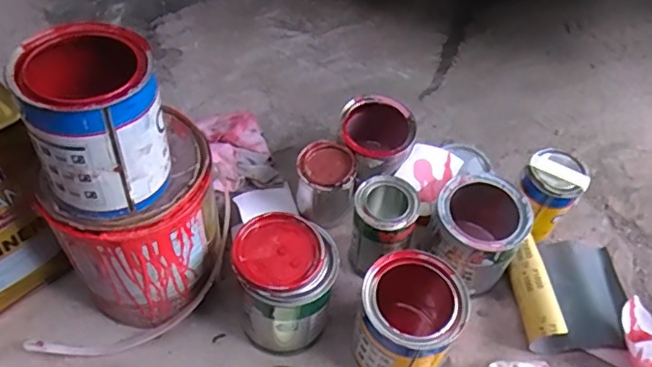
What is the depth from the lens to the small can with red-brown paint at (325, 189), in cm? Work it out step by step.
Edge pixels: (325, 140), (326, 228)
Physical size across the line of sight ≈ 11.6 cm
Size in the image = sqrt((326 - 325)^2 + (228 - 140)^2) = 88 px
Focal length ≈ 540 px
Depth = focal length * physical size / size in the image = 540 * 11.6 / 88 = 71.2 cm
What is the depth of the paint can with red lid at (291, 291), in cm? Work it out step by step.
Edge pixels: (285, 212), (285, 353)
Physical size across the line of sight ≈ 15.7 cm
Size in the image = 353 - 212 = 141 px
Depth = focal length * physical size / size in the image = 540 * 15.7 / 141 = 60.1 cm
